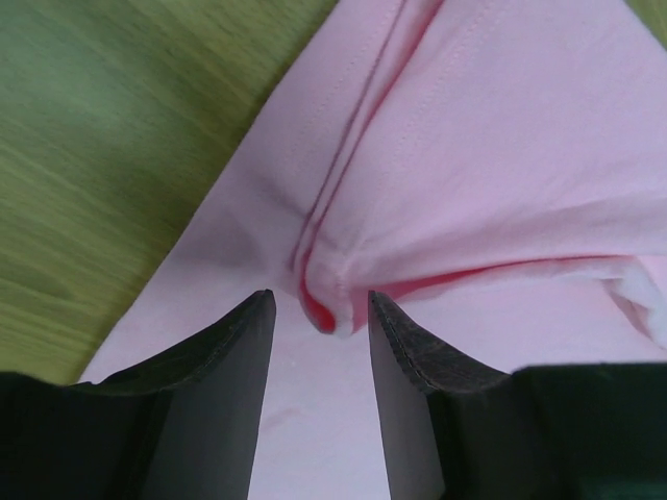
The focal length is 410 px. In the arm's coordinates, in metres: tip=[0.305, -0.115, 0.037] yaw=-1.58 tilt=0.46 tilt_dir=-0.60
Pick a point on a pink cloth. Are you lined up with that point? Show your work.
Pink cloth: pixel (334, 297)
Where the gripper would land: (310, 277)
Offset right in the picture: about 0.009 m
Offset up in the picture: about -0.009 m
Picture right, in the arm's axes = (cos(yaw), sin(yaw)) = (cos(-1.58), sin(-1.58)) = (-0.009, -1.000)
Picture up, in the arm's axes = (-sin(yaw), cos(yaw)) = (1.000, -0.009)
Move = offset right * picture right + offset up * picture up = 0.009 * (-0.009, -1.000) + (-0.009) * (1.000, -0.009) = (-0.009, -0.009) m
New position = tip + move = (0.305, -0.115) + (-0.009, -0.009) = (0.296, -0.124) m
Length of the move = sqrt((-0.009)^2 + (-0.009)^2) = 0.013 m
Lined up (within 0.02 m)? 0.013 < 0.02, so yes
